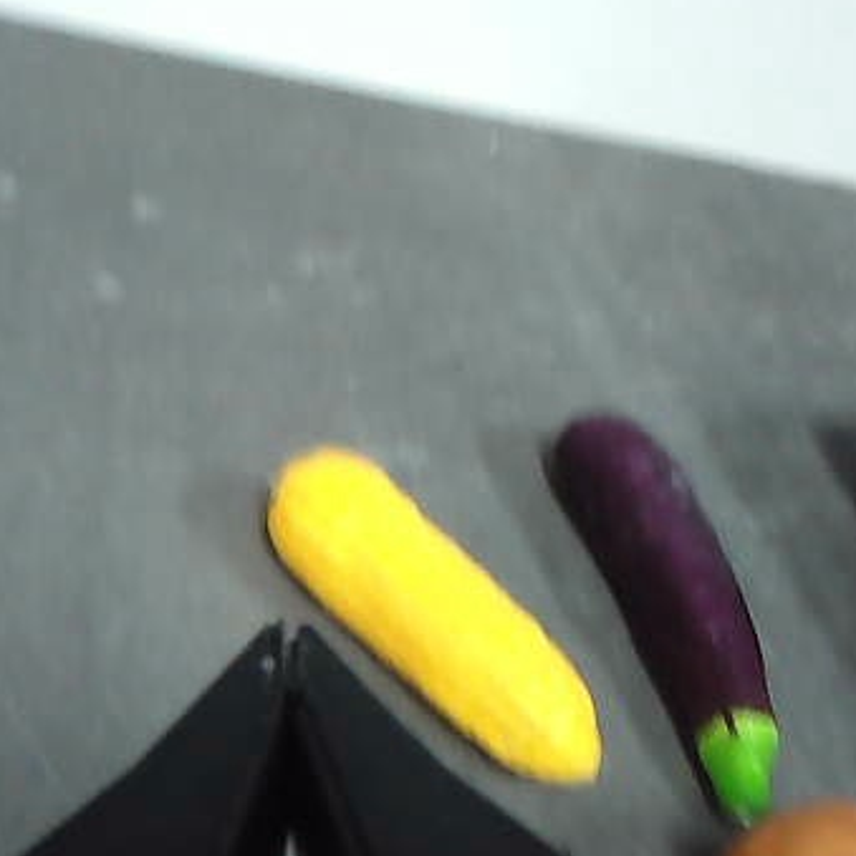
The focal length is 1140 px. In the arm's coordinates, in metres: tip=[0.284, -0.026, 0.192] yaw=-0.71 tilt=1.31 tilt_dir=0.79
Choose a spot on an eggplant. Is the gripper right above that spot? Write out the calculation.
Eggplant: pixel (670, 594)
Spot straight below the gripper: below the picture
Offset right in the picture ≈ 0.173 m
Offset up in the picture ≈ 0.198 m
Picture right, in the arm's axes = (cos(yaw), sin(yaw)) = (cos(-0.71), sin(-0.71)) = (0.758, -0.652)
Picture up, in the arm's axes = (-sin(yaw), cos(yaw)) = (0.652, 0.758)
Move = offset right × picture right + offset up × picture up = 0.173 × (0.758, -0.652) + 0.198 × (0.652, 0.758) = (0.260, 0.037) m
Target = tip + move = (0.284, -0.026) + (0.260, 0.037) = (0.544, 0.011) m
Distance to move = √(0.260² + 0.037²) = 0.263 m
Lined up (within 0.02 m)? 0.263 ≥ 0.02, so no
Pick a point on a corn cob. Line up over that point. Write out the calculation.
Corn cob: pixel (433, 609)
Spot straight below the gripper: below the picture
Offset right in the picture ≈ 0.082 m
Offset up in the picture ≈ 0.161 m
Picture right, in the arm's axes = (cos(yaw), sin(yaw)) = (cos(-0.71), sin(-0.71)) = (0.758, -0.652)
Picture up, in the arm's axes = (-sin(yaw), cos(yaw)) = (0.652, 0.758)
Move = offset right × picture right + offset up × picture up = 0.082 × (0.758, -0.652) + 0.161 × (0.652, 0.758) = (0.167, 0.069) m
Target = tip + move = (0.284, -0.026) + (0.167, 0.069) = (0.451, 0.043) m
Distance to move = √(0.167² + 0.069²) = 0.181 m
Lined up already (within 0.02 m)? 0.181 ≥ 0.02, so no
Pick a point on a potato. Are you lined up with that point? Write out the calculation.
Potato: pixel (826, 847)
Spot straight below the gripper: below the picture
Offset right in the picture ≈ 0.178 m
Offset up in the picture ≈ 0.088 m
Picture right, in the arm's axes = (cos(yaw), sin(yaw)) = (cos(-0.71), sin(-0.71)) = (0.758, -0.652)
Picture up, in the arm's axes = (-sin(yaw), cos(yaw)) = (0.652, 0.758)
Move = offset right × picture right + offset up × picture up = 0.178 × (0.758, -0.652) + 0.088 × (0.652, 0.758) = (0.192, -0.049) m
Target = tip + move = (0.284, -0.026) + (0.192, -0.049) = (0.476, -0.075) m
Distance to move = √(0.192² + (-0.049)²) = 0.198 m
Lined up (within 0.02 m)? 0.198 ≥ 0.02, so no
